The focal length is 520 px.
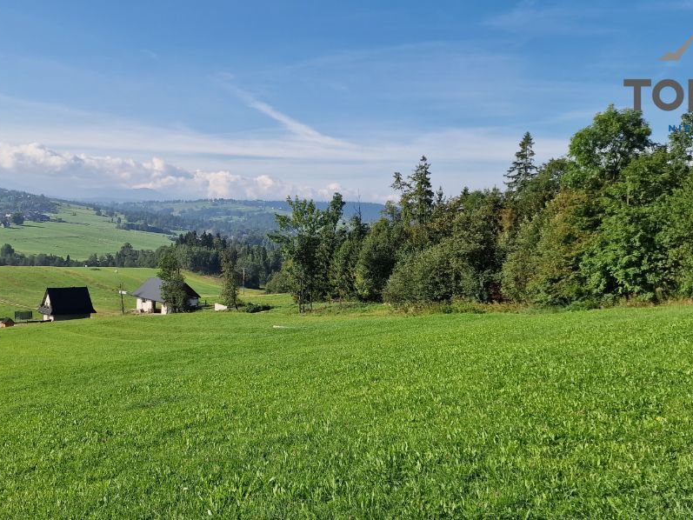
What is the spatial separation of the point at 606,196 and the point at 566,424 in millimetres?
44681

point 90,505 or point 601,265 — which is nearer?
point 90,505

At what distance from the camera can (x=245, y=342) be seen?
117 feet

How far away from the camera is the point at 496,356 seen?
63.0ft

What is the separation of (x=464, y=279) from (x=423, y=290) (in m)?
5.02

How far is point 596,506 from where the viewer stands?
7662mm

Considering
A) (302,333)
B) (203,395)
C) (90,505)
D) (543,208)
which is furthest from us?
(543,208)

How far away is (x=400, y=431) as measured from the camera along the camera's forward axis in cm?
1187

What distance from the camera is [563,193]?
5495 cm

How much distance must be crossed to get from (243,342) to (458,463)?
28032 mm

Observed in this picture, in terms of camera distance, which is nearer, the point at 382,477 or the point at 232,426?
the point at 382,477

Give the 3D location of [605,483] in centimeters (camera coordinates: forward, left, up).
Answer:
(832, -385, -336)

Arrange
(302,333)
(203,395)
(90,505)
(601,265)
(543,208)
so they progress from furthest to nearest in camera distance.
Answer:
(543,208)
(601,265)
(302,333)
(203,395)
(90,505)

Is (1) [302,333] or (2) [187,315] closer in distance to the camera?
(1) [302,333]

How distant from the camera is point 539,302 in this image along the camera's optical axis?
5000 cm

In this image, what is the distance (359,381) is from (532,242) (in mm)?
40707

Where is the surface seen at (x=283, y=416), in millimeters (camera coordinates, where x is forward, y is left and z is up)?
(14320, 1784, -4330)

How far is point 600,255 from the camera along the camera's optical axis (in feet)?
150

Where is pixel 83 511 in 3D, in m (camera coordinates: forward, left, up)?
(9.14, 4.83, -4.62)

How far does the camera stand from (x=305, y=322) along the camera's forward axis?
5518 centimetres

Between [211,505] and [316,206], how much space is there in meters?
66.1

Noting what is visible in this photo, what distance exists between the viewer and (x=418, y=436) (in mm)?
11318

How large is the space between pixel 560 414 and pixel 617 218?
124 feet
